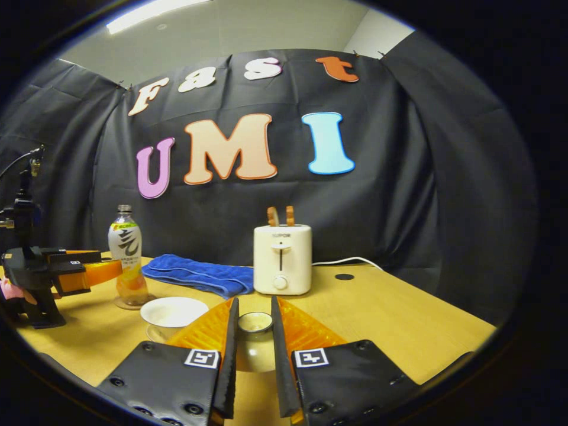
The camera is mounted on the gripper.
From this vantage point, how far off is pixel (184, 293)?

37.2 centimeters

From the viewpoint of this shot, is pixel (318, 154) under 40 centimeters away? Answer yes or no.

no

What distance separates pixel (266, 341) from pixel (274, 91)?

108.0 centimeters

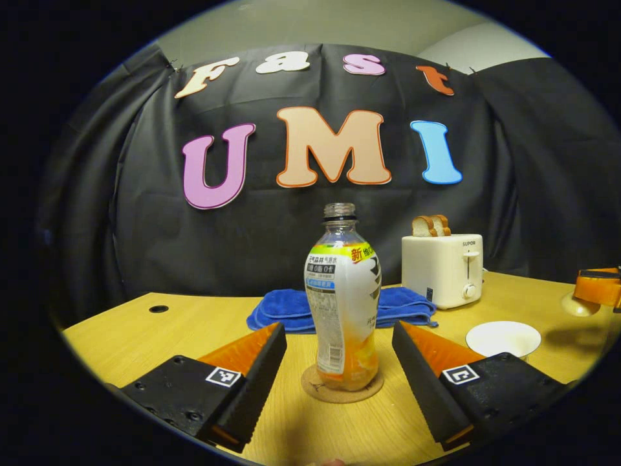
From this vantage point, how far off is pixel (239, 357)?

8.9 centimeters

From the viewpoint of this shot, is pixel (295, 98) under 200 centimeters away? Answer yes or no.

yes

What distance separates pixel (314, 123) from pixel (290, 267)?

61.5 centimeters

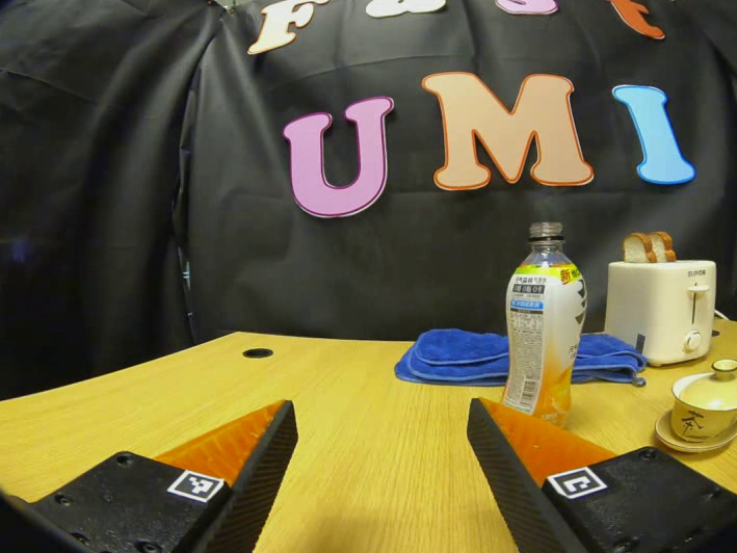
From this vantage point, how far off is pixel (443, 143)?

74.3 centimeters

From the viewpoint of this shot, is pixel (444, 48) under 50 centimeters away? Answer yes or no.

no

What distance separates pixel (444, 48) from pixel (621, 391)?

101.4 centimeters

